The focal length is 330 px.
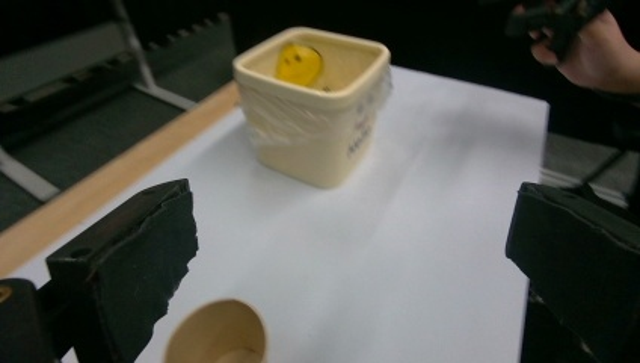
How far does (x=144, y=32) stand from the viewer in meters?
2.37

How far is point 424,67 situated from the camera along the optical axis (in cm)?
116.5

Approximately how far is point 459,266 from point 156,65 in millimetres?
2479

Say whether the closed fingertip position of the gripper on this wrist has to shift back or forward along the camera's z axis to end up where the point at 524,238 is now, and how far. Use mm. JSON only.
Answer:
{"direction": "back", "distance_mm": 30}

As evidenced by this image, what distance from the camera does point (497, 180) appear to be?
0.46 m

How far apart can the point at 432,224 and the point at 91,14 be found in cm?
222.2

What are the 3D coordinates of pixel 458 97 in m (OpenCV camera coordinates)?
(0.264, -0.161, 0.625)

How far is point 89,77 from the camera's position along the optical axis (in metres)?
2.13

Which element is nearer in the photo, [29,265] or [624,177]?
[29,265]

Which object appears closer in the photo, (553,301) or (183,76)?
(553,301)

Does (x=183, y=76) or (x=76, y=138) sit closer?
(x=76, y=138)

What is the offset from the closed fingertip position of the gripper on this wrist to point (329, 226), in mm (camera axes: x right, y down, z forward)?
(2, 48, 296)

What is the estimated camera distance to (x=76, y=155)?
62.29 inches

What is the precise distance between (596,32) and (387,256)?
35.4 centimetres

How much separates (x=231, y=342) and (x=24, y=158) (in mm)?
1863

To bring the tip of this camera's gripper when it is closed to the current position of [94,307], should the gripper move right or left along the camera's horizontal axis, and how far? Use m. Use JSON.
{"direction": "left", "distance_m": 0.049}

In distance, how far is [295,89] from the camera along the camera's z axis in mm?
359

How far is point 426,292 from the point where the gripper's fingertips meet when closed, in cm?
27.6

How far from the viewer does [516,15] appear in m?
0.36

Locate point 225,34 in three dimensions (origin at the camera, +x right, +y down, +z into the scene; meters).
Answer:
(-0.781, -1.220, 2.696)

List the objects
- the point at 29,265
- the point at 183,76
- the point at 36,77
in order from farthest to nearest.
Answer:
the point at 183,76 → the point at 36,77 → the point at 29,265

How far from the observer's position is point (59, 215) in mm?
448

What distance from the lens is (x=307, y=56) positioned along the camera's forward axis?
48.7 centimetres

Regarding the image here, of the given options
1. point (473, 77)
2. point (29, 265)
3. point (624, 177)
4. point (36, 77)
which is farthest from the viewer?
point (36, 77)

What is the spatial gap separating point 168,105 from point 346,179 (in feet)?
5.79

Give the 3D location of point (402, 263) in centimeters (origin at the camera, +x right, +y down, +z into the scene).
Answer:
(9.3, 9.3, 37.0)

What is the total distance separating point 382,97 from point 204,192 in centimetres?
28.2
